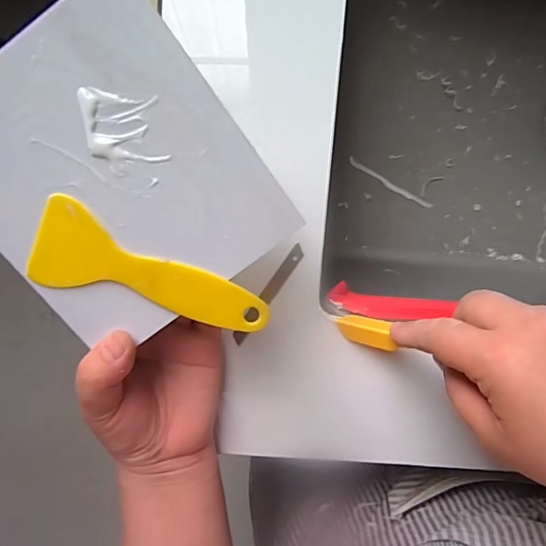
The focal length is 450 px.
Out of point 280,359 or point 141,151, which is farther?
point 280,359

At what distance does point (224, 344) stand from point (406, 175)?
12.12 inches

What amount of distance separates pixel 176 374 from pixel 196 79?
0.583 feet

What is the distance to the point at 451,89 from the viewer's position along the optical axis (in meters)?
0.489

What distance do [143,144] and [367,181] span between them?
33.0 centimetres

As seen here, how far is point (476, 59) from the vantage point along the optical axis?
0.486 meters

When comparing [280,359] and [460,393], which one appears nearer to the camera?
[460,393]

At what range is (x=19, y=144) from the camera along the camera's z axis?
22.2 centimetres

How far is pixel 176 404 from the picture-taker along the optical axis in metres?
0.289

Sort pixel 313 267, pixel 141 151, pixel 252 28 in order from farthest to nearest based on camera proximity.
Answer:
pixel 252 28 → pixel 313 267 → pixel 141 151

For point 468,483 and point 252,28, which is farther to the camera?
point 252,28

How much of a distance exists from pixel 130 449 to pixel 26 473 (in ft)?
4.313

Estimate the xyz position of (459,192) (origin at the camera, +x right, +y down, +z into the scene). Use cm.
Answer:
(20.9, -9.1, 50.5)

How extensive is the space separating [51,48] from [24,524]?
1.514 m

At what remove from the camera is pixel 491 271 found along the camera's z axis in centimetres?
52.5

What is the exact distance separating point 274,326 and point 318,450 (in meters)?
0.100

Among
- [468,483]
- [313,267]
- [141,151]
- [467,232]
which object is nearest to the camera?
[141,151]

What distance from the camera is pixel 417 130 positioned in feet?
1.633

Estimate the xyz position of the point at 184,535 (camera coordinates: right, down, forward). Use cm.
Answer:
(-5.6, 16.7, 28.6)

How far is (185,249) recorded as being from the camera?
239mm

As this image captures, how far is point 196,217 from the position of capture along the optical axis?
0.236m

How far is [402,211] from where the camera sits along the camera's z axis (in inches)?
20.11

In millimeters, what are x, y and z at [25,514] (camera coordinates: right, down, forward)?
(-722, 704, 1308)
